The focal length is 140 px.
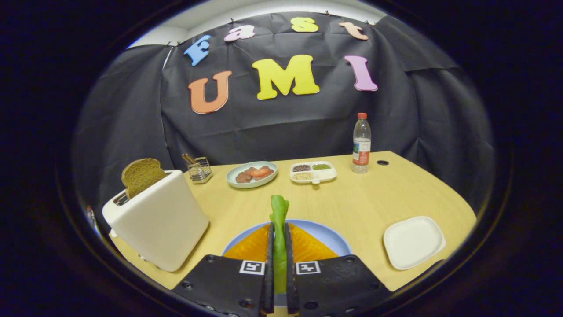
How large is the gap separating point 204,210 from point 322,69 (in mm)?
966

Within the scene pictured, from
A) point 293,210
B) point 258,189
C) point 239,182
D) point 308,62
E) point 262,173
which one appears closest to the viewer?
point 293,210

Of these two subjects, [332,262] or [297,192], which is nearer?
[332,262]

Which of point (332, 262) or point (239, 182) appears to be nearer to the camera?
point (332, 262)

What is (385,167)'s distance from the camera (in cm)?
48.0

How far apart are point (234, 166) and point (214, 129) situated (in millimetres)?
323

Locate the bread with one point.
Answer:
[142,175]

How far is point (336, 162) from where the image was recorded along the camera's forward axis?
0.608 meters

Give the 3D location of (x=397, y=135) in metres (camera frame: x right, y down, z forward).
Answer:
(0.756, -0.199, 0.718)

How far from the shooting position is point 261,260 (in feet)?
0.231

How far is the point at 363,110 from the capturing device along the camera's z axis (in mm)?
710

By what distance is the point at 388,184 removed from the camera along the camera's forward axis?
362 mm

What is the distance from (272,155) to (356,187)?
0.559 metres

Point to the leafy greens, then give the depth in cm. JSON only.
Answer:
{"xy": [279, 220], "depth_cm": 13.8}

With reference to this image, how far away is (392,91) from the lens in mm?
614

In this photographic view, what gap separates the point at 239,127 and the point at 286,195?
1.945 ft

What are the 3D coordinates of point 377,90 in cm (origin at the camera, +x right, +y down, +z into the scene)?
(58.3, -51.7, 63.9)

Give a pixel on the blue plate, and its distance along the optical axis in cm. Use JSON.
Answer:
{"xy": [328, 237], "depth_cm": 20.4}

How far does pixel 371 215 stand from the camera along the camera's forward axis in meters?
0.258

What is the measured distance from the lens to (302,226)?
241mm
